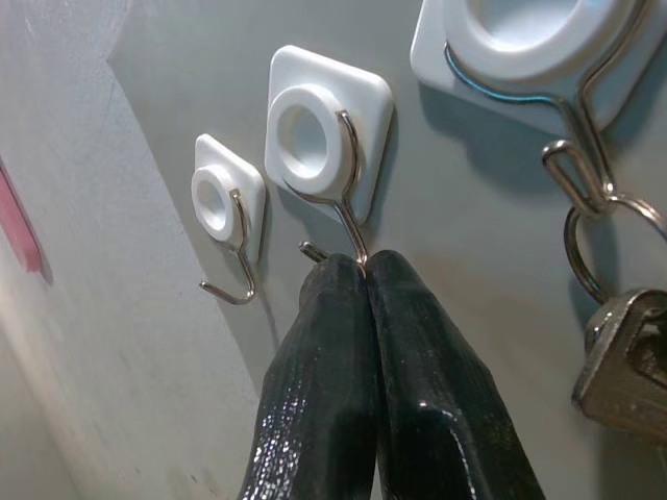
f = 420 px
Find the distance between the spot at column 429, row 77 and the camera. About 8.7 centimeters.
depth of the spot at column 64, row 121 Approximately 28.8 centimeters.
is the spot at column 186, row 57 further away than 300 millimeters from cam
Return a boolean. False
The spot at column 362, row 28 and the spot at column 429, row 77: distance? roughly 2.1 centimeters
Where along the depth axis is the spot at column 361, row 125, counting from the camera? About 10.4 centimeters.
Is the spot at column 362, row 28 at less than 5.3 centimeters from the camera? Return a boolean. False
